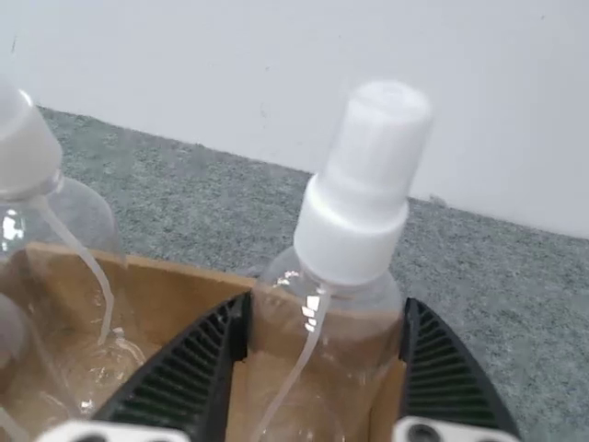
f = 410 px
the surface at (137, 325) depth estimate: 204 mm.
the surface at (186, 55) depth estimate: 342 mm.
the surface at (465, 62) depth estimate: 289 mm.
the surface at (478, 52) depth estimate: 283 mm.
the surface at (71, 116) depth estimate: 394 mm.
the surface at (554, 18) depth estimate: 260 mm.
